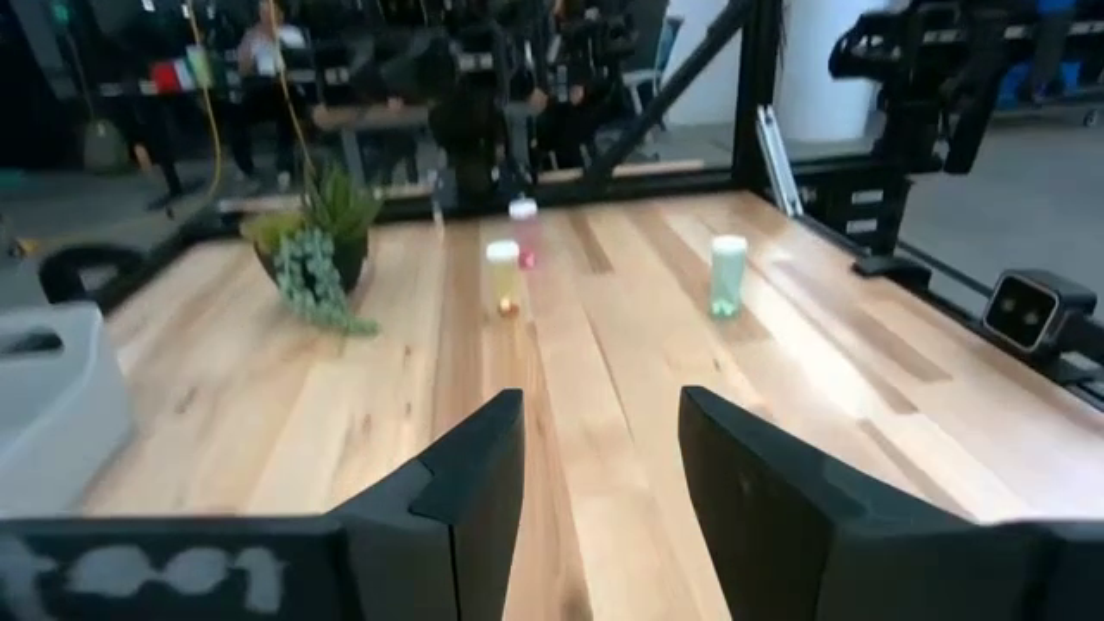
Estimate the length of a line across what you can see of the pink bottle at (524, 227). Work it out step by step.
Real span ≈ 6.9 cm
Edge pixels: (522, 199), (527, 268)
Span in pixels = √((527 - 522)² + (268 - 199)²) = 69 px
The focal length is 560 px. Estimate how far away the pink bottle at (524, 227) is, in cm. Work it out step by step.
Distance from the camera = focal length × real span / span in pixels = 560 × 6.9 / 69 = 56.0 cm
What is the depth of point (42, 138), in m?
3.501
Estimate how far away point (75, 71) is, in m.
3.405
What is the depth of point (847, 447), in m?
0.316
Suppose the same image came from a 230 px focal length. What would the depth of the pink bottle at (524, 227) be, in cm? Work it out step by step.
Distance from the camera = focal length × real span / span in pixels = 230 × 6.9 / 69 = 23.0 cm
